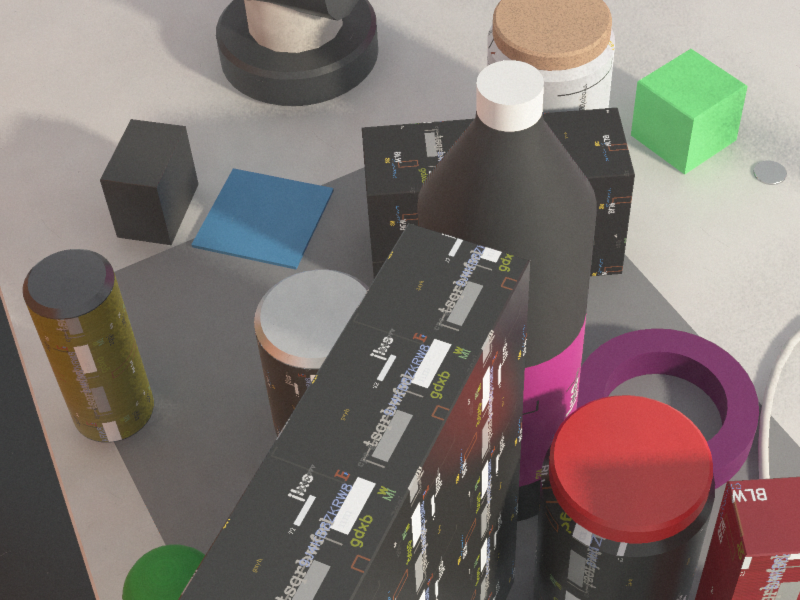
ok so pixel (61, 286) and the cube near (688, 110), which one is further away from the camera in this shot cube near (688, 110)
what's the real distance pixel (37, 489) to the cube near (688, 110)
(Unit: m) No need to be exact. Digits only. 1.21
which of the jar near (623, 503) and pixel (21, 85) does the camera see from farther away pixel (21, 85)
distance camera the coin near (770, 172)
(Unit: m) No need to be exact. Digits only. 0.99
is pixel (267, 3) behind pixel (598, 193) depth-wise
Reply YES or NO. YES
